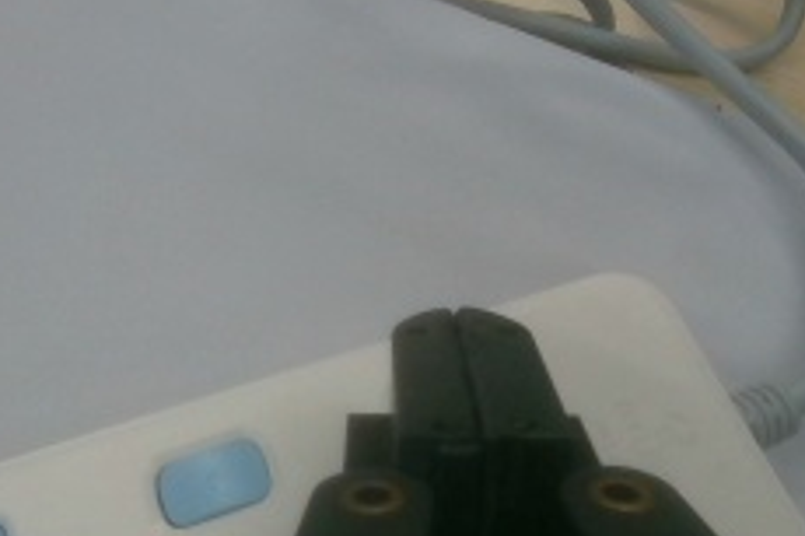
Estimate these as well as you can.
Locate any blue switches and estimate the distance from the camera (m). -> (218, 481), 0.126 metres
